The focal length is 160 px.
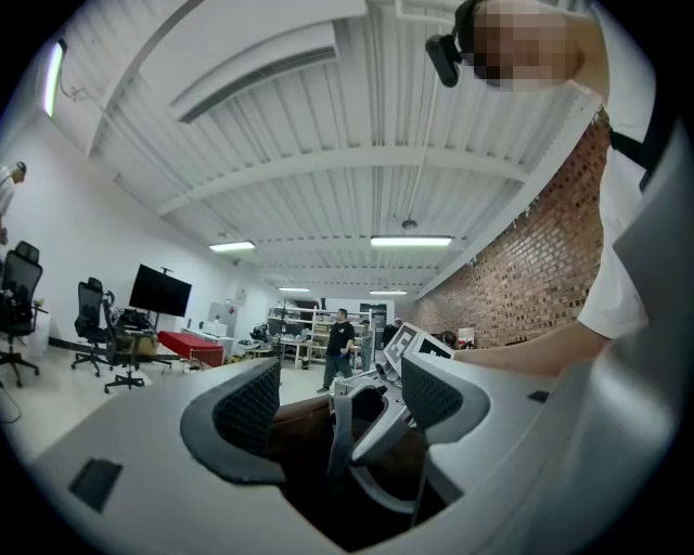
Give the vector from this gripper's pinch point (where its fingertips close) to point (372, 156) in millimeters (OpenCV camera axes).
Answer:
(273, -1210, 1248)

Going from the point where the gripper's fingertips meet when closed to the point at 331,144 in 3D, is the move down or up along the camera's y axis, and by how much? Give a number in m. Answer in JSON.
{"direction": "up", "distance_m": 1.389}

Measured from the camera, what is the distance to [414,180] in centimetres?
171.3

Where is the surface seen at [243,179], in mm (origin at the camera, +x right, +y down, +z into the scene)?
(-1196, -1163, 1610)

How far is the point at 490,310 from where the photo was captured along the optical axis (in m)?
1.869

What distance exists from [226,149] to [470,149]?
2636 millimetres

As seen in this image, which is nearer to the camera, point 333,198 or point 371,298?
point 333,198

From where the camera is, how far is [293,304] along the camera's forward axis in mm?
5511

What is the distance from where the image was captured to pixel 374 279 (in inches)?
202.80

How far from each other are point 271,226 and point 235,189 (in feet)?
3.212

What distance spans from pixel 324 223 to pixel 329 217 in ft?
0.699

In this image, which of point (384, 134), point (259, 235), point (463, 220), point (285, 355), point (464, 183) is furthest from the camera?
point (285, 355)

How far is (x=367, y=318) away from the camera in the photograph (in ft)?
16.745

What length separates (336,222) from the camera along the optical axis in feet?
8.745

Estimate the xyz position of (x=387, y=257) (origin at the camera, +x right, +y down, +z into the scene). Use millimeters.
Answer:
(1038, -441, 3734)

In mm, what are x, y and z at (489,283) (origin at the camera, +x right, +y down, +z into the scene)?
(2156, 108, 1936)

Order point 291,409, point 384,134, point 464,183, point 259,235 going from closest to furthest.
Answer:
point 291,409
point 384,134
point 464,183
point 259,235

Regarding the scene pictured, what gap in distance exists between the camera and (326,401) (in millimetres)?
327

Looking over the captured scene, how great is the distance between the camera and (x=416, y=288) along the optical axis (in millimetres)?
5153

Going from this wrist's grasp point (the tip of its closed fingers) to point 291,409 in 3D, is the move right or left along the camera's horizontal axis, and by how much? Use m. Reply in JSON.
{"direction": "left", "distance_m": 0.112}

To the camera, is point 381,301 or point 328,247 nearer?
point 328,247

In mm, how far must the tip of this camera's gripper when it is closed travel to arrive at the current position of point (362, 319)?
5164

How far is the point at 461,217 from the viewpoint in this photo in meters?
2.146

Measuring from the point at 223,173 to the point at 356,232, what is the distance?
225.9 centimetres

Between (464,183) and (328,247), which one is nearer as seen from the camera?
(464,183)

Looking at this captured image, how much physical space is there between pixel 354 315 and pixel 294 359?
254.6 centimetres

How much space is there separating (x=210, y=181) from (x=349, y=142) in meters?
1.936
